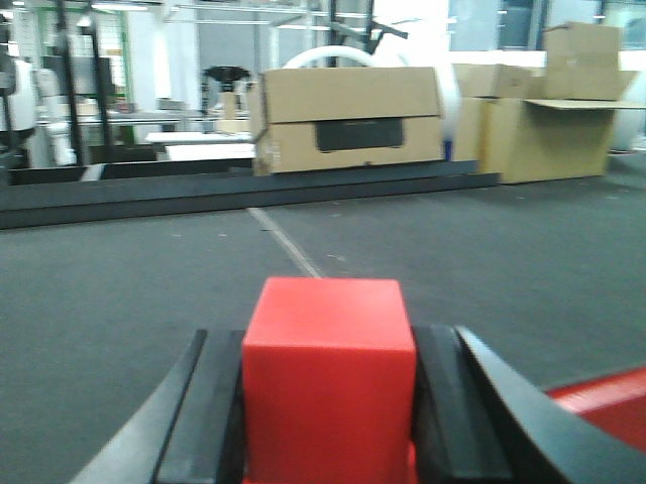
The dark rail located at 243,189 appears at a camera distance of one hundred twenty-seven centimetres.
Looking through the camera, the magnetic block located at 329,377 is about ten centimetres away.
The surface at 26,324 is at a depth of seventy centimetres.
